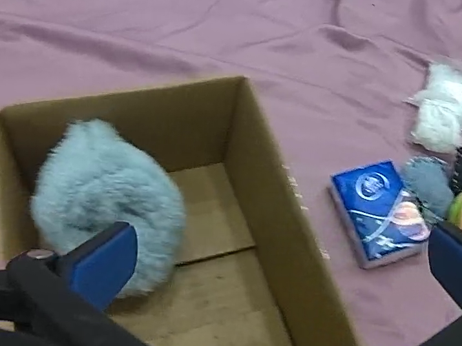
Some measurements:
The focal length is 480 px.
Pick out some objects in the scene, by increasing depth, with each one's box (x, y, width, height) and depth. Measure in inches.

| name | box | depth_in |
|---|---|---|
| light blue plush toy | [30, 120, 155, 177] | 9.3 |
| blue and white box | [331, 161, 99, 108] | 13.1 |
| grey-blue fuzzy ball | [400, 156, 54, 63] | 14.8 |

